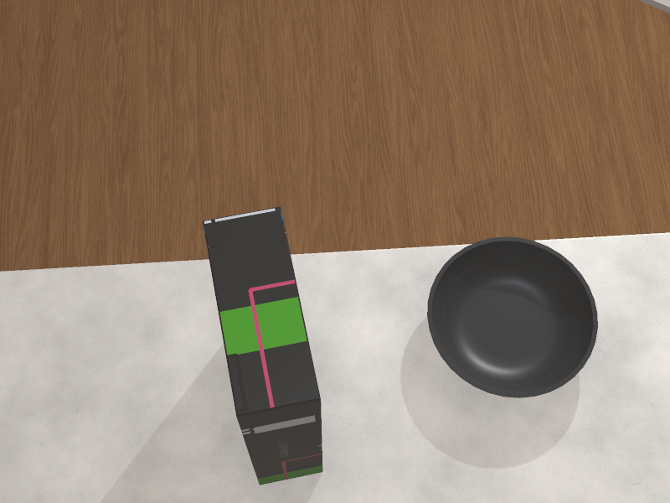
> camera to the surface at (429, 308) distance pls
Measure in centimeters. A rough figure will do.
67 centimetres.
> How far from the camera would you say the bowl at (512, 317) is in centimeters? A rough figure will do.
69 centimetres.
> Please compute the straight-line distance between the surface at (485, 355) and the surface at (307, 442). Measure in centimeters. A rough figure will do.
16 centimetres.
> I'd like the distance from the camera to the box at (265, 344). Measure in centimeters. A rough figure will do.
50 centimetres.
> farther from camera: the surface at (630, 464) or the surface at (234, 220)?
The surface at (630, 464).
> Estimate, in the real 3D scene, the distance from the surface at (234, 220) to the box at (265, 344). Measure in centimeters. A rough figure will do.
7 centimetres.
